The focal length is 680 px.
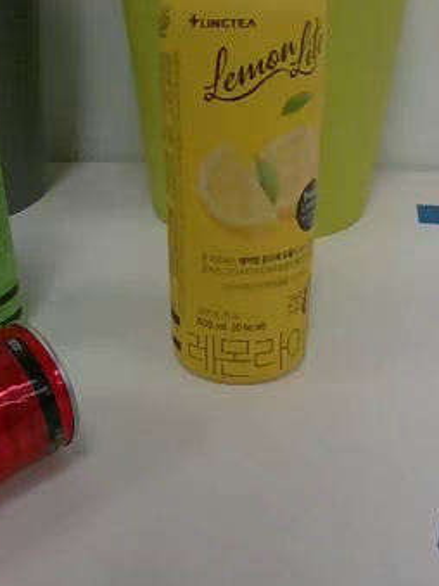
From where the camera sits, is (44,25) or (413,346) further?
(44,25)

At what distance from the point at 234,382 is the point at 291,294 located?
0.158 feet

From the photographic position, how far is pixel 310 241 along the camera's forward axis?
0.29 metres

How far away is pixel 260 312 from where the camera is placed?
28.4 centimetres

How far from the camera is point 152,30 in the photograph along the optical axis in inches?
16.09

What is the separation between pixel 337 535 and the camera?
22.6 centimetres

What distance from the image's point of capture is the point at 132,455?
0.26 m

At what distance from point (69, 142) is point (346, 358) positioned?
38.8cm

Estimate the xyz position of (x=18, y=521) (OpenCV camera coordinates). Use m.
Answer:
(-0.071, 0.080, 0.230)

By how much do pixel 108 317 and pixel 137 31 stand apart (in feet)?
0.61

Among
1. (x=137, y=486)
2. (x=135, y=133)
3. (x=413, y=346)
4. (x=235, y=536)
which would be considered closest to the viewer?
(x=235, y=536)

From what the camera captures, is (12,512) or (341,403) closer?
(12,512)

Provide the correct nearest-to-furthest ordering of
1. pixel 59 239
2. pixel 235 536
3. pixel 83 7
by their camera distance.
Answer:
pixel 235 536 → pixel 59 239 → pixel 83 7

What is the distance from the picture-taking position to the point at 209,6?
0.765ft

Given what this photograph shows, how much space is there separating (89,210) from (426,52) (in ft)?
0.95

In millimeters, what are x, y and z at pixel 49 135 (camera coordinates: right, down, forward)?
(-154, -141, 612)

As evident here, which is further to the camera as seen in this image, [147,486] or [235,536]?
[147,486]

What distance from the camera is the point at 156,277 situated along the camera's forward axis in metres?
0.41

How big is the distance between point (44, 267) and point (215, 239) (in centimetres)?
18.4

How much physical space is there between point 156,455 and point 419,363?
136mm

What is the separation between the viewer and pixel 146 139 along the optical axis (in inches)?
18.45

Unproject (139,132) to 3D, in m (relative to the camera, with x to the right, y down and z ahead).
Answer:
(-0.071, -0.141, 0.602)

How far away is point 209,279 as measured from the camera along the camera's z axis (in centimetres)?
27.9
